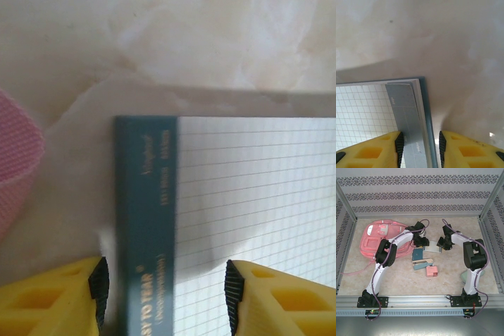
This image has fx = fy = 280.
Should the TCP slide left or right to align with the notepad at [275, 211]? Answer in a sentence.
Relative to my fingers, the notepad at [275, 211] is on my right.
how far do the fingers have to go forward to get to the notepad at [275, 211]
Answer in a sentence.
Only counting the approach direction, the notepad at [275, 211] is forward of the fingertip plane by 3.7 cm.
